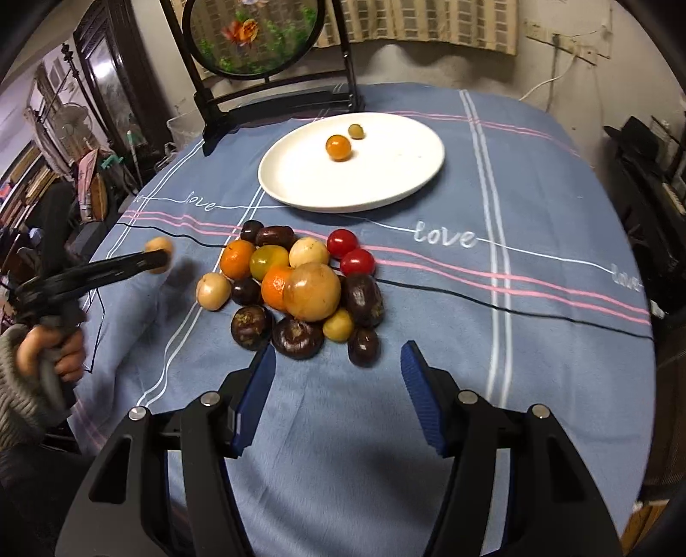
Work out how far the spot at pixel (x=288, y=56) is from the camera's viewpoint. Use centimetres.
35.5

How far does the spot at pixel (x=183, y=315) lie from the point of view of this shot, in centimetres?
26.5

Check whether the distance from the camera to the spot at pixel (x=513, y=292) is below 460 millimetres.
yes

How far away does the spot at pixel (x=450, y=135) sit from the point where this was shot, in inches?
13.5

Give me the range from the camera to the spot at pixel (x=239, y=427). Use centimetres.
6.8

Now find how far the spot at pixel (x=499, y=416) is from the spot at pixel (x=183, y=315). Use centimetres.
30.6

